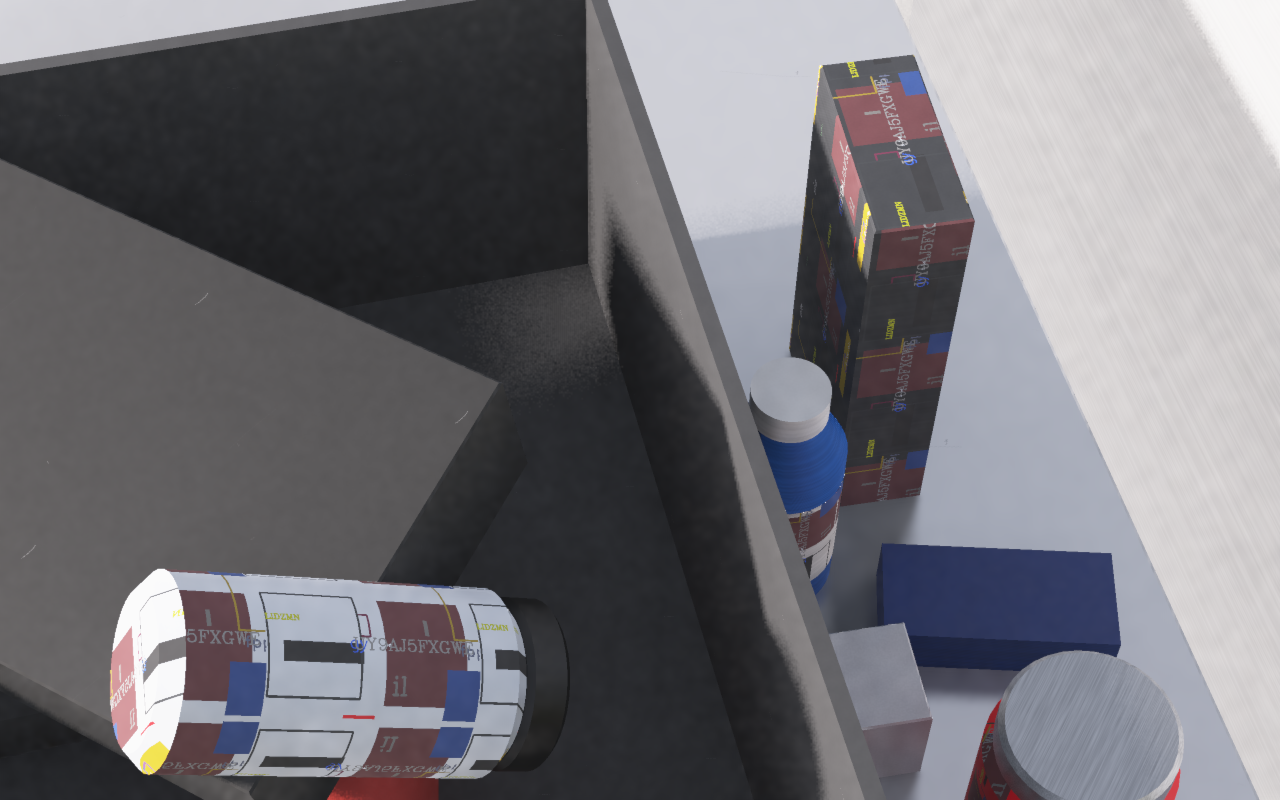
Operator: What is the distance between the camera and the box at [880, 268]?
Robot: About 77.7 cm.
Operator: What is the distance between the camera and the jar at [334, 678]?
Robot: About 63.5 cm.
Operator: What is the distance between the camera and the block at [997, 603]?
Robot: About 84.3 cm.
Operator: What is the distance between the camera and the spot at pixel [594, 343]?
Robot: About 94.6 cm.
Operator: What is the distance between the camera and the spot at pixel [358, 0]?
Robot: About 108.1 cm.
